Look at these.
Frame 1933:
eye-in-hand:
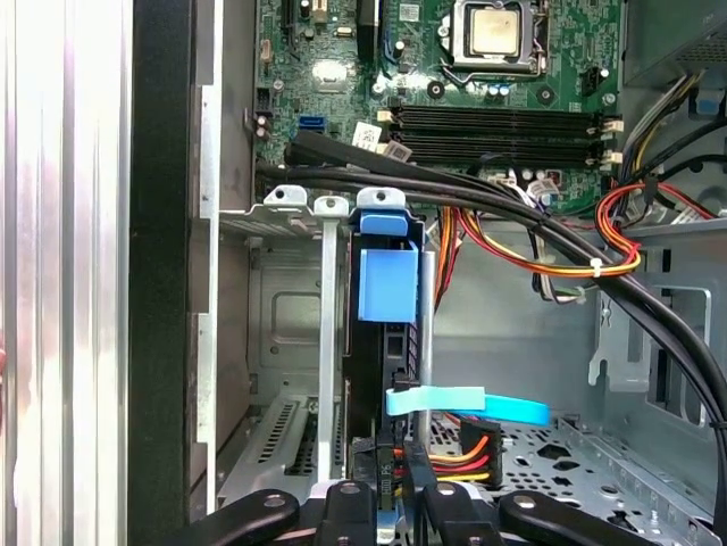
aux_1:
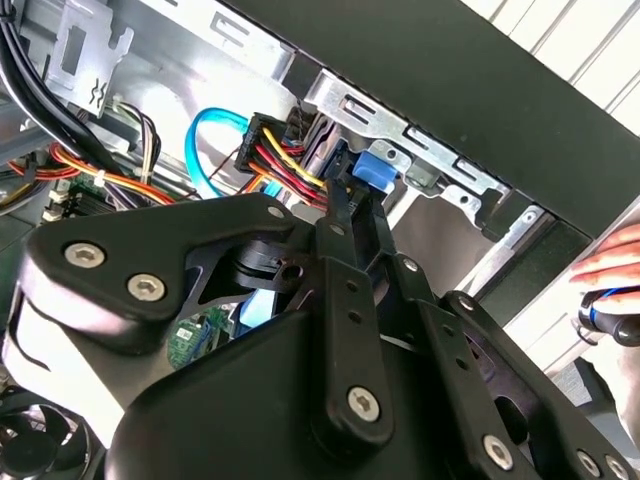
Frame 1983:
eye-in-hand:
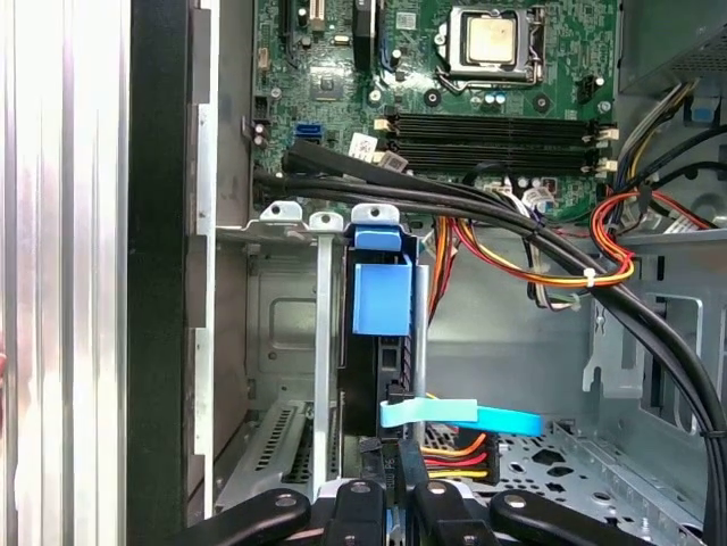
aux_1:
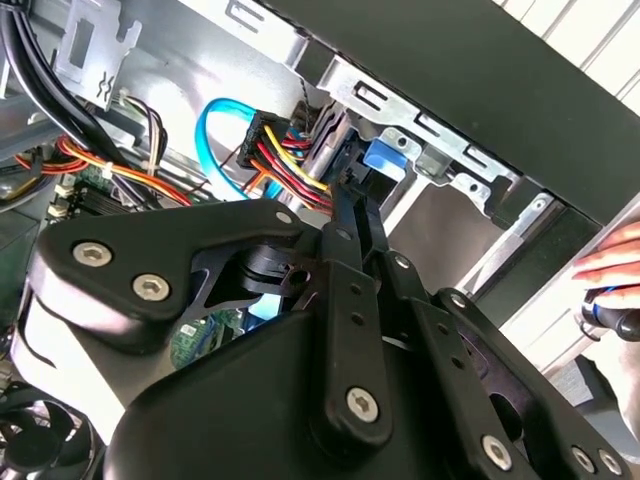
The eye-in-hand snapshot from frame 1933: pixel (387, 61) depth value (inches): 11.8
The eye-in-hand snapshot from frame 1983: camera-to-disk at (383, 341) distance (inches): 6.7
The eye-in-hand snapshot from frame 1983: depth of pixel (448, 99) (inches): 11.9
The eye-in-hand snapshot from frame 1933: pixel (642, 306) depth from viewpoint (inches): 8.7
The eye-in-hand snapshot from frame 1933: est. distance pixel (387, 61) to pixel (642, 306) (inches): 8.4
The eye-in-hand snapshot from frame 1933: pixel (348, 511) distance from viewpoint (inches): 3.9
